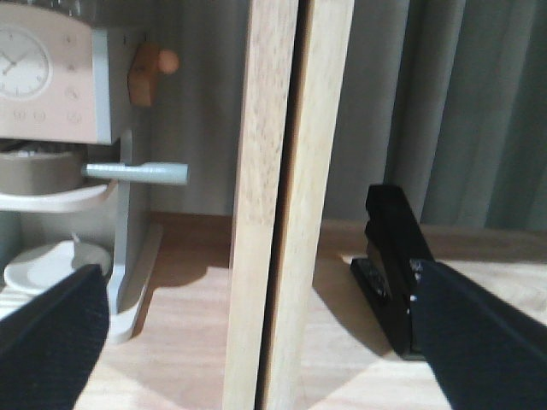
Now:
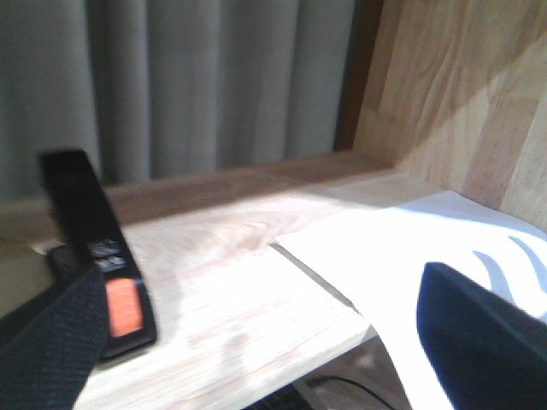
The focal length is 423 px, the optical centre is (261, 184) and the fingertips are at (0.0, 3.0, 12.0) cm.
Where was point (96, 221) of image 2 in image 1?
[412, 243]
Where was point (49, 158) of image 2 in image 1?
[375, 188]
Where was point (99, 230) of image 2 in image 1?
[414, 251]
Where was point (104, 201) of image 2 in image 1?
[418, 230]
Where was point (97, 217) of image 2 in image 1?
[413, 241]
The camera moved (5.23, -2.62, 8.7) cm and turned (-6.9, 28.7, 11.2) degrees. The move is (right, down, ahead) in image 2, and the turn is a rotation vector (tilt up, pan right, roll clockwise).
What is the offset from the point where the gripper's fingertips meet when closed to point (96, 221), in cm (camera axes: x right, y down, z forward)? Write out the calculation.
In image 1: (412, 243)
Lens distortion: small
Without the rotation = (412, 243) rotated by (6.9, -28.7, -11.2) degrees = (198, 181)
Shift in x = 198 − 96 = 102 px
Pixels from centre = 198 − 261 = -63 px
Depth = (focal length × move right − pixels from centre × move ahead) ÷ shift = (423 × 5.23 − (-63) × 8.7) ÷ 102 = (2212.29 − (-548.1)) ÷ 102 = 2760.39 ÷ 102 = 27.1 cm
Right of the camera = (x − centre x) × depth ÷ focal length = (96 − 261) × 27.1 ÷ 423 = -10.6 cm
Down from the camera = (y − centre y) × depth ÷ focal length = (221 − 184) × 27.1 ÷ 423 = 2.4 cm
Offset = (right, down, depth) − fingertips = (-10.6, 2.4, 27.1) − (0.0, 3.0, 12.0) = (-10.6, -0.6, 15.1) cm
Between the fingers? no
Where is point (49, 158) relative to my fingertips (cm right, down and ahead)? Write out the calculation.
In image 1: (375, 188)
Lens distortion: small
Without the rotation = (375, 188) rotated by (6.9, -28.7, -11.2) degrees = (153, 135)
Shift in x = 153 − 49 = 104 px
Pixels from centre = 153 − 261 = -108 px
Depth = (focal length × move right − pixels from centre × move ahead) ÷ shift = (423 × 5.23 − (-108) × 8.7) ÷ 104 = (2212.29 − (-939.6)) ÷ 104 = 3151.89 ÷ 104 = 30.3 cm
Right of the camera = (x − centre x) × depth ÷ focal length = (49 − 261) × 30.3 ÷ 423 = -15.2 cm
Down from the camera = (y − centre y) × depth ÷ focal length = (158 − 184) × 30.3 ÷ 423 = -1.9 cm
Offset = (right, down, depth) − fingertips = (-15.2, -1.9, 30.3) − (0.0, 3.0, 12.0) = (-15.2, -4.9, 18.3) cm
Between the fingers? no
